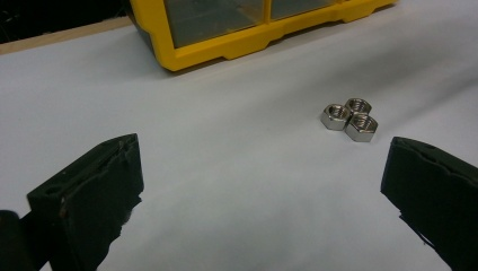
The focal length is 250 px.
Which half, bottom or top, does the steel nut at x=336, y=115 occupy after the frame is given a three-quarter turn clockwise? Answer: Top.
Suppose someone at the camera is told the wooden strip at x=49, y=38 is rightward of the silver hex nut at x=357, y=104. Were they told the truth? Answer: No.
With col = 1 - int(2 * x / width), which index would the steel nut at x=336, y=115 get, column 0 or column 1? Answer: Column 0.
If a ripple spread out evenly in all directions from the camera, which object would it pass first, the wooden strip at x=49, y=38 or the silver hex nut at x=357, y=104? Answer: The silver hex nut.
Looking at a see-through print of this image from the printed side, is the silver hex nut at x=357, y=104 to the left or right of the wooden strip at x=49, y=38? Answer: Right.
If you ran a tape measure from the lens to each object, which of the wooden strip at x=49, y=38 or the steel nut at x=336, y=115 would give the larger reading? Answer: The wooden strip.
